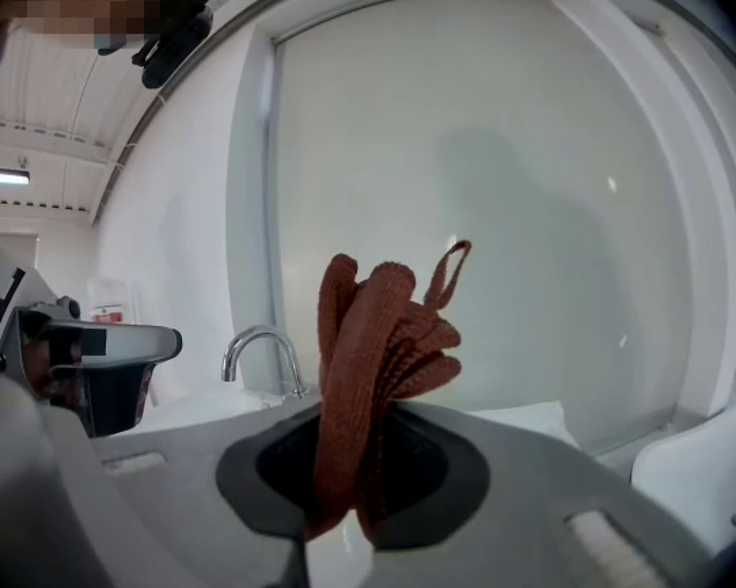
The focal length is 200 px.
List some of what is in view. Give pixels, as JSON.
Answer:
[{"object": "red-brown cloth", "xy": [367, 370]}]

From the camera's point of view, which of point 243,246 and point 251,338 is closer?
point 251,338

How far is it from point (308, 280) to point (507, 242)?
55.4 centimetres

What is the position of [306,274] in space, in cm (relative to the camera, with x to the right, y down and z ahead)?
(-19.1, -6.0, 61.6)

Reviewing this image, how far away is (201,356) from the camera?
57.3cm

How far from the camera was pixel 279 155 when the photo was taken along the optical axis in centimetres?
64.1

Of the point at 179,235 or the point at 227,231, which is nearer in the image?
the point at 227,231

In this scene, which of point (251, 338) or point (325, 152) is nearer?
point (251, 338)

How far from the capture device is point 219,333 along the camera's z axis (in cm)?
53.4

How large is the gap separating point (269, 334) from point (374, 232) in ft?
1.230

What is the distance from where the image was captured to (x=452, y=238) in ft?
1.609

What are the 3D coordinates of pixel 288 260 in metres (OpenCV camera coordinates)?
(-0.258, -0.112, 0.634)

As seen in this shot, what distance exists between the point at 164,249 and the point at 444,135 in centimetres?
114.2

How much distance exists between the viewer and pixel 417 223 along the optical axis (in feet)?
1.688

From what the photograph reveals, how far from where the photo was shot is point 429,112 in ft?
1.588

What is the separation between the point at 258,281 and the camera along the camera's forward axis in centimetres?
63.0

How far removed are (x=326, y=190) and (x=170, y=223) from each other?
0.716 meters

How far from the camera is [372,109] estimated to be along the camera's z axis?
1.745ft
